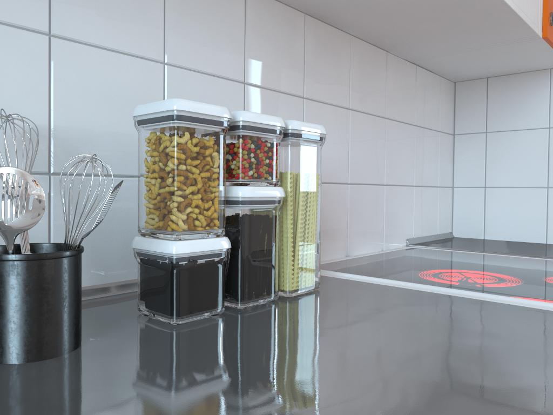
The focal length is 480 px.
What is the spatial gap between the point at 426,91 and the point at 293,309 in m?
1.13

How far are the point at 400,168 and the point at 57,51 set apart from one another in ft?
3.37

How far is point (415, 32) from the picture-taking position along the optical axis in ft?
3.85

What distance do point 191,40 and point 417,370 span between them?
0.64 m

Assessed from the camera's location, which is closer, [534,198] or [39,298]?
[39,298]

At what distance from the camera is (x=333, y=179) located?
1.15 metres

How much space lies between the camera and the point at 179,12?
800 millimetres

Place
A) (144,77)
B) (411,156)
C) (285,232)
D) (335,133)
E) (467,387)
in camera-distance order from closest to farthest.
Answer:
1. (467,387)
2. (285,232)
3. (144,77)
4. (335,133)
5. (411,156)

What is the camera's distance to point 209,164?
580 mm

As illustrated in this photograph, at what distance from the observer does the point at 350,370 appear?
418 millimetres

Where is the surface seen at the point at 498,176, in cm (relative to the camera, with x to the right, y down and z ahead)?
(79, -8, 160)

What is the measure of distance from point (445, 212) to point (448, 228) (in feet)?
0.22

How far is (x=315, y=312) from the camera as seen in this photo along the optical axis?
24.5 inches

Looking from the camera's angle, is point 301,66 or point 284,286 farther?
point 301,66

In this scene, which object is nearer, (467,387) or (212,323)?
(467,387)

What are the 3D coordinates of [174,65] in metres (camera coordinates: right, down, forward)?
(-0.15, -0.23, 0.80)

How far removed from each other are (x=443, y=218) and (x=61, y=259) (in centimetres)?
146

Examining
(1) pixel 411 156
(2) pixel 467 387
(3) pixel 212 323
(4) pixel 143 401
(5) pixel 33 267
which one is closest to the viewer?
(4) pixel 143 401

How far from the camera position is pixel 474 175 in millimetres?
1652

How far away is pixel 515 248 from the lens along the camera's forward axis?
53.4 inches

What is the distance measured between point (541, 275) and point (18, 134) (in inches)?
37.0

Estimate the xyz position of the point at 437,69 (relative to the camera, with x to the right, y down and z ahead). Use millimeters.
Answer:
(559, -422, 1524)

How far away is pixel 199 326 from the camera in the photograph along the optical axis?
0.55 m
